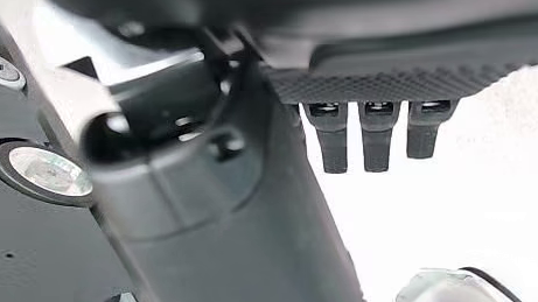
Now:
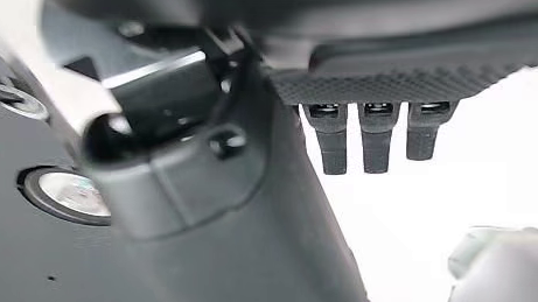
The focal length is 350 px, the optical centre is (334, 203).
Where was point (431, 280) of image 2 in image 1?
[384, 295]
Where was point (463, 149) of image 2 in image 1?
[427, 176]
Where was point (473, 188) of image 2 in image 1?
[431, 213]
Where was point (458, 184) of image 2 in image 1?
[418, 208]
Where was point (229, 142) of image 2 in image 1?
on the gripper
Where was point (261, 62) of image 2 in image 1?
on the gripper
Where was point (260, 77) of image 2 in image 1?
on the gripper
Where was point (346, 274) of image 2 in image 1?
on the gripper
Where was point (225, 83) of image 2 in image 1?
on the gripper
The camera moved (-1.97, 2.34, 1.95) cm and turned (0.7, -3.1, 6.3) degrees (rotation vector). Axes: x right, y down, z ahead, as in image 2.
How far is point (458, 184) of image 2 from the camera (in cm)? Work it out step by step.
Match in image 1: (418, 208)
Lens distortion: small
Without the rotation = (418, 208) rotated by (-0.7, 3.1, -6.3) degrees = (439, 202)
Disparity in x = 439 - 458 = -19 px
Pixels from centre = 439 - 334 = 105 px
Depth = (focal length * move right - pixels from centre * move ahead) / disparity = (350 * (-1.97) - 105 * 1.95) / (-19) = (-689.5 - 204.75) / (-19) = -894.25 / (-19) = 47.1 cm
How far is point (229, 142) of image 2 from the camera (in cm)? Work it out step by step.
Match in image 1: it moves with the camera, so can't triangulate
Estimated depth ≈ 5.5 cm
